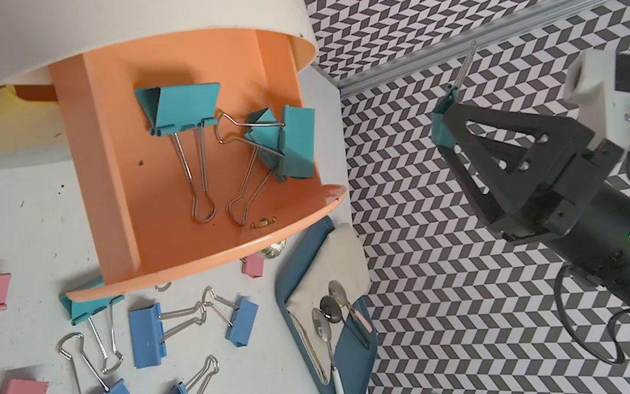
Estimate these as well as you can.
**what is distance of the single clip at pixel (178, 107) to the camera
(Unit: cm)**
23.1 centimeters

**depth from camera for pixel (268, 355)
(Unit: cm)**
58.0 centimeters

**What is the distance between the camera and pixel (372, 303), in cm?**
92.6 centimeters

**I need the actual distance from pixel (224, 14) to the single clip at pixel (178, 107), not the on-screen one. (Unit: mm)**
67 millimeters

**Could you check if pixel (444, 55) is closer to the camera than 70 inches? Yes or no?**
yes

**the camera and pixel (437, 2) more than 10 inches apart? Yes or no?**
yes

